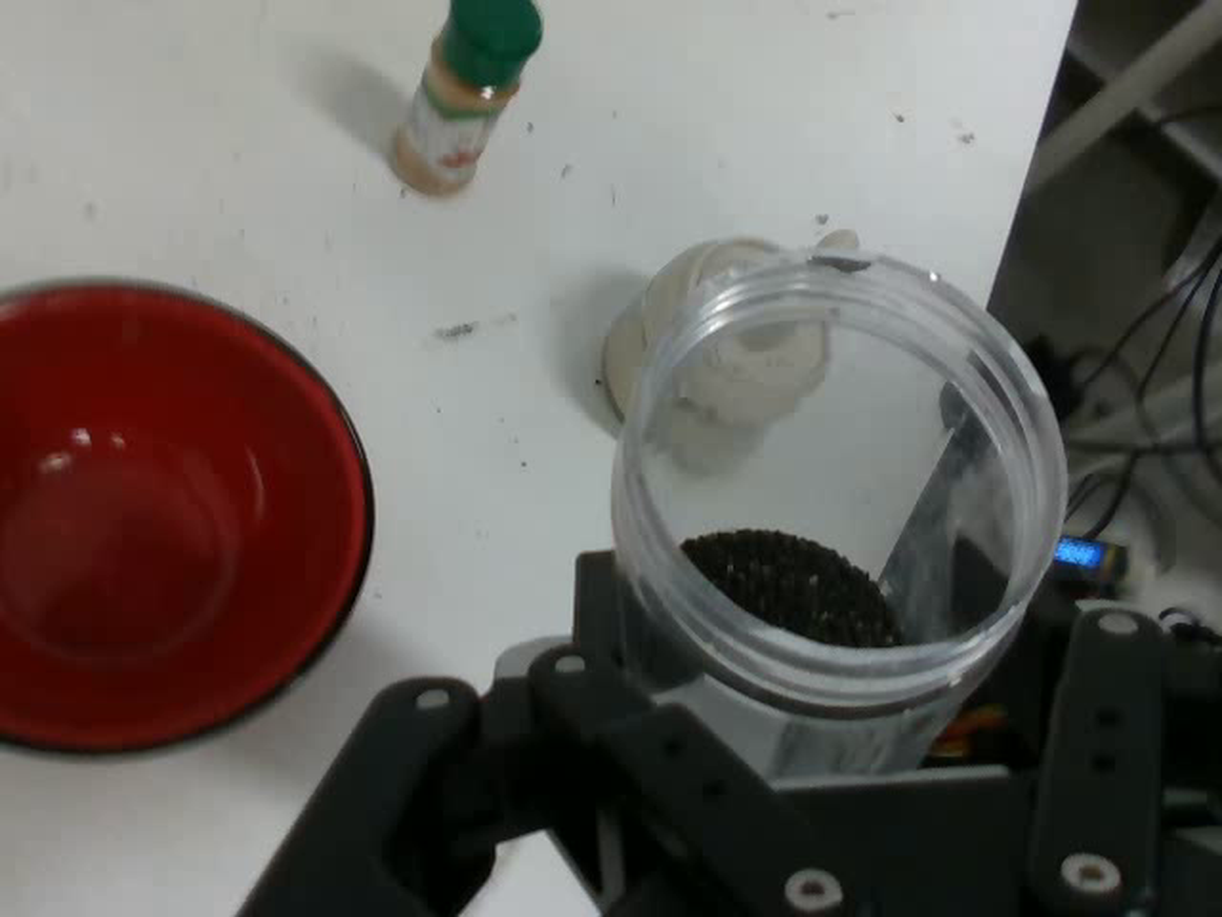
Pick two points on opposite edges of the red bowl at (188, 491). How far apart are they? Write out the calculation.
Real size ≈ 14.6 cm
Edge pixels: (186, 293), (186, 736)
Size in pixels = 736 − 293 = 443 px
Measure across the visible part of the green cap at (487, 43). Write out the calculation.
Real size ≈ 3.6 cm
Edge pixels: (443, 43), (539, 43)
Size in pixels = 539 − 443 = 96 px
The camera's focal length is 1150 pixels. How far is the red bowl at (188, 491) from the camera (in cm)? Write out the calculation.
Depth = focal length × real size ÷ size in pixels = 1150 × 14.6 ÷ 443 = 37.9 cm
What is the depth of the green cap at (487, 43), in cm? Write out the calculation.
Depth = focal length × real size ÷ size in pixels = 1150 × 3.6 ÷ 96 = 43.1 cm
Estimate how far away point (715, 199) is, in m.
0.582
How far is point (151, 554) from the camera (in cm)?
40.7
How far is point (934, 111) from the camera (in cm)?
67.3
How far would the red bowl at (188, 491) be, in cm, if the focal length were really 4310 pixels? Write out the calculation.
Depth = focal length × real size ÷ size in pixels = 4310 × 14.6 ÷ 443 = 142.0 cm
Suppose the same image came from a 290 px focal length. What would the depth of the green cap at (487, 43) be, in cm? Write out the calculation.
Depth = focal length × real size ÷ size in pixels = 290 × 3.6 ÷ 96 = 10.9 cm
